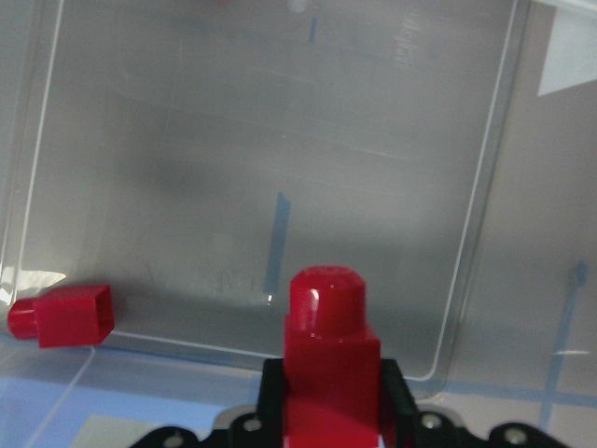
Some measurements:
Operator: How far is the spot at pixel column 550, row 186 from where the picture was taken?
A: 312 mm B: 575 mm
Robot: A: 312 mm
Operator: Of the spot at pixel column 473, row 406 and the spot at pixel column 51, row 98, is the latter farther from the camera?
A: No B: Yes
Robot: A: No
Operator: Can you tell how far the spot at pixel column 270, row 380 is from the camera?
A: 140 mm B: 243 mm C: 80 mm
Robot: A: 140 mm
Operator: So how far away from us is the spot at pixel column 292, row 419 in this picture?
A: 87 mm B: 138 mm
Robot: B: 138 mm
